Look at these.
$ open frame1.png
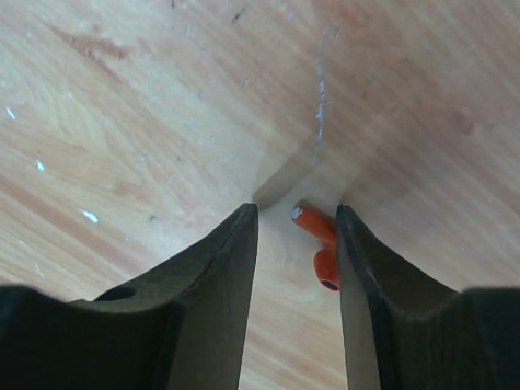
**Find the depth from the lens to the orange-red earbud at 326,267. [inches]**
6.2 inches.

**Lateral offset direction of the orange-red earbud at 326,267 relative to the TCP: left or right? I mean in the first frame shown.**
Right.

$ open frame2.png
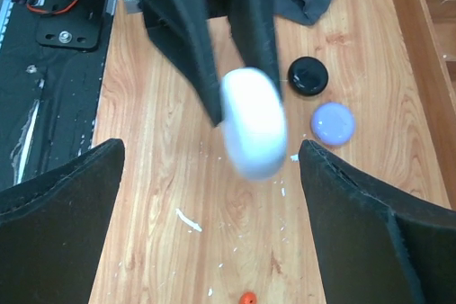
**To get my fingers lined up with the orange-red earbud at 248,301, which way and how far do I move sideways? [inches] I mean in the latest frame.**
1.1 inches to the right.

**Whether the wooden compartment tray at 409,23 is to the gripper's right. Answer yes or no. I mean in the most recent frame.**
Yes.

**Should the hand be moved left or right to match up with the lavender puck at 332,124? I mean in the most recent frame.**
Right.

